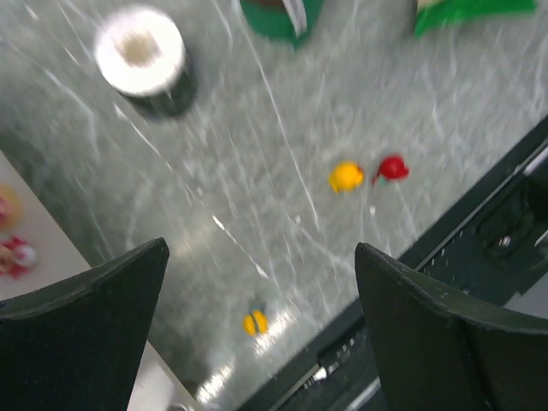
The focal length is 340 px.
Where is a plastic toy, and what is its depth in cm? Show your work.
Pixel: (392, 169)
Edge pixels: (387, 158), (391, 180)
Size in pixels = √((391 − 387)² + (180 − 158)²) = 22 px
True size ≈ 2.9 cm
Depth = focal length × true size / size in pixels = 340 × 2.9 / 22 = 44.8 cm
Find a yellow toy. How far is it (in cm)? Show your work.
Pixel: (347, 175)
Edge pixels: (335, 167), (355, 187)
Size in pixels = √((355 − 335)² + (187 − 167)²) = 28 px
True size ≈ 3.7 cm
Depth = focal length × true size / size in pixels = 340 × 3.7 / 28 = 44.9 cm
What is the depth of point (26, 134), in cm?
46.7
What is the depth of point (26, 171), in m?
0.463
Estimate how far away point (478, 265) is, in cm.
47.1
